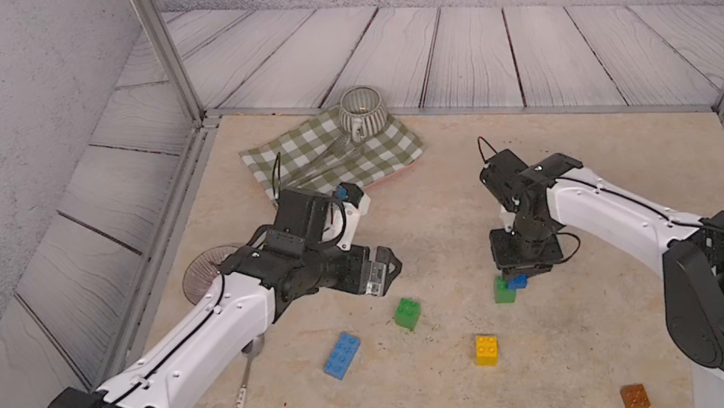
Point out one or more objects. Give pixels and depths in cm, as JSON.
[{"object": "orange lego brick", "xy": [634, 397], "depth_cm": 82.7}, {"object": "striped ceramic cup", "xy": [363, 114], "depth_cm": 113.1}, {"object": "green lego brick loose", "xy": [407, 311], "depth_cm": 90.0}, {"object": "yellow lego brick", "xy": [486, 347], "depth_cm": 85.5}]
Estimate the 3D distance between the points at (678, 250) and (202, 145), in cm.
100.4
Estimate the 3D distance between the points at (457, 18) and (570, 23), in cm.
22.8
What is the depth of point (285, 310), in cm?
62.7
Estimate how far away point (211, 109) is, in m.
1.269
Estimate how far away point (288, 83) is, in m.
1.226
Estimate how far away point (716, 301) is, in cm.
52.0
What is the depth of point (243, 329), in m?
0.559
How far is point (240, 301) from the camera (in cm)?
55.3
